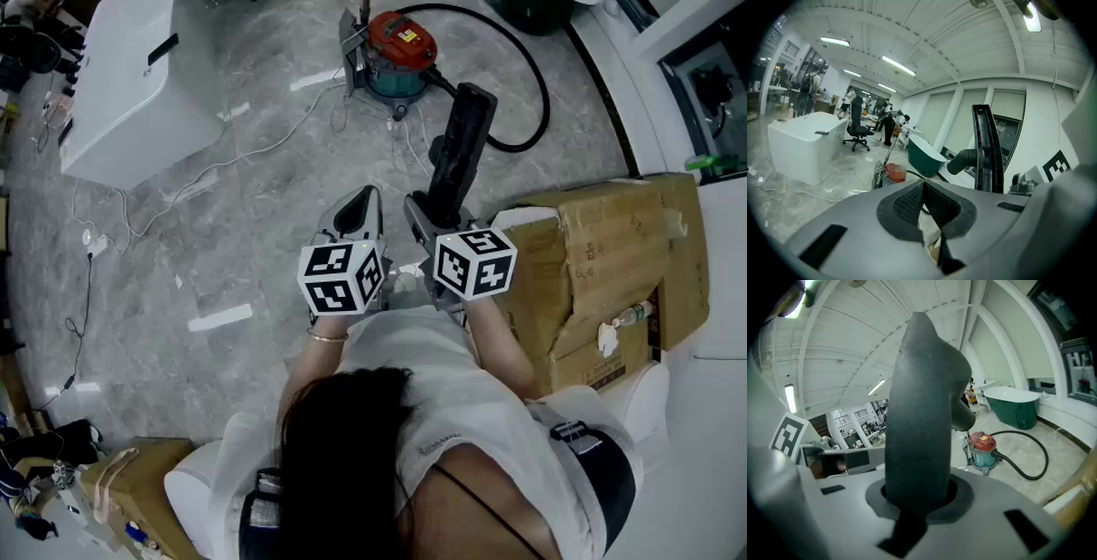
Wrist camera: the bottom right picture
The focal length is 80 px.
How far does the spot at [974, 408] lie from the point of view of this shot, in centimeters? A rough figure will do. About 291 centimeters.
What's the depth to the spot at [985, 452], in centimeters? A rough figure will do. About 67 centimeters.
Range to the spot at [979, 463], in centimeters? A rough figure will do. About 76 centimeters.
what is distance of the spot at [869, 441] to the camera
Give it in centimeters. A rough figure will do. About 384 centimeters.
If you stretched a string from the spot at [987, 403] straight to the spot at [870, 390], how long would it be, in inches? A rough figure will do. About 177 inches.
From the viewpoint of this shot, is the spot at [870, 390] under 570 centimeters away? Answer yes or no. Yes.
